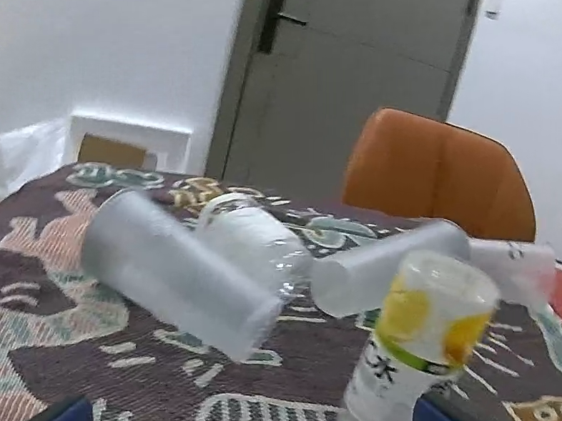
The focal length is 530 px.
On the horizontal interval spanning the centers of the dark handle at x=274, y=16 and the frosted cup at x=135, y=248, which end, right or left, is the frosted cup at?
left
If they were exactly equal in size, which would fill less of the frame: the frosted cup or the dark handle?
the dark handle
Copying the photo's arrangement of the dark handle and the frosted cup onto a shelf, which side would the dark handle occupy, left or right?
right
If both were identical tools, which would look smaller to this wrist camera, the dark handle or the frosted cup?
the dark handle
